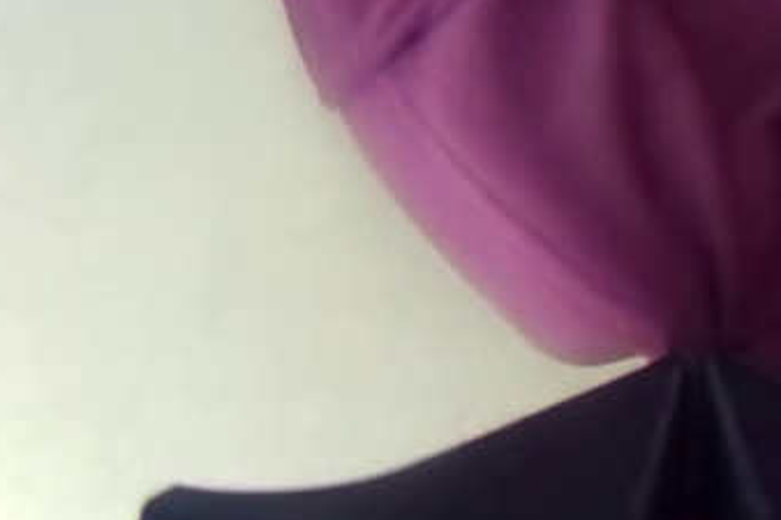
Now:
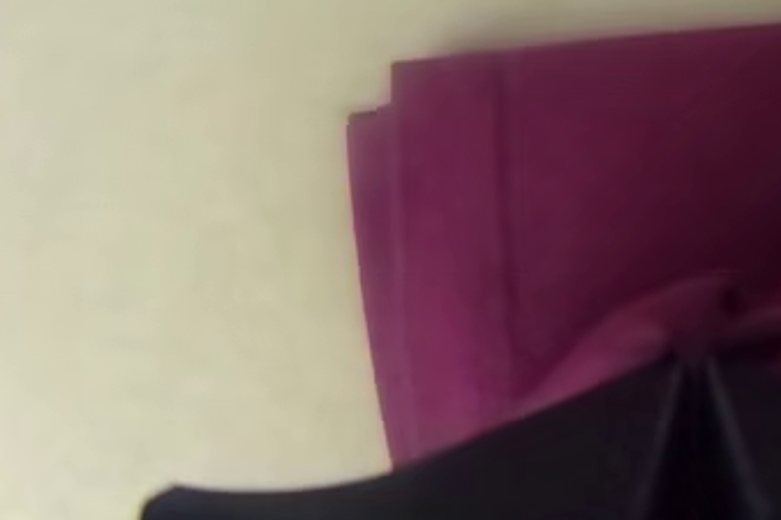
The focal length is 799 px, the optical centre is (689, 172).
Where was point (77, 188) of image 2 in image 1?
[123, 10]
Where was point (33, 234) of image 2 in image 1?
[100, 36]
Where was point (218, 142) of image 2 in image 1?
out of view
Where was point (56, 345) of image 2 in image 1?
[117, 71]
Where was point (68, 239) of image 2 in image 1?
[121, 30]
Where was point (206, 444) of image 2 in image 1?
[201, 76]
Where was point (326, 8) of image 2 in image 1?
out of view
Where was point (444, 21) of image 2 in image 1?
out of view
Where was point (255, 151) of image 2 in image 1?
out of view
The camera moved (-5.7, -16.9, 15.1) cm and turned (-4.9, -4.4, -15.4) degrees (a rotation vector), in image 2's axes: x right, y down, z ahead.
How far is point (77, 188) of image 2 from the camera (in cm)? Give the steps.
In image 1: (123, 10)
Lens distortion: too large to triangulate
Estimated depth ≈ 15.3 cm
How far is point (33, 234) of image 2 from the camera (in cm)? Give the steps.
In image 1: (100, 36)
Lens distortion: too large to triangulate
Estimated depth ≈ 14.6 cm
